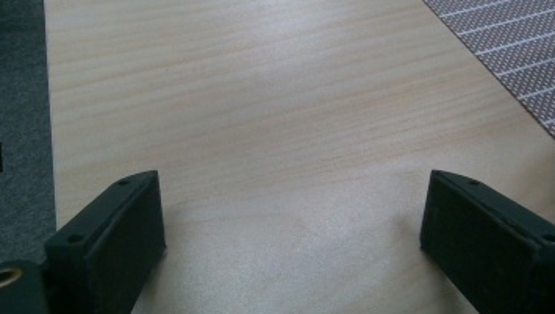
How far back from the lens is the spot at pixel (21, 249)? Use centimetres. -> 77.1
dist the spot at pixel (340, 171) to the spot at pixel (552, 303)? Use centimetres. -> 6.4
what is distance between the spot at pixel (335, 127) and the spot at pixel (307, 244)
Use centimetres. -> 4.5
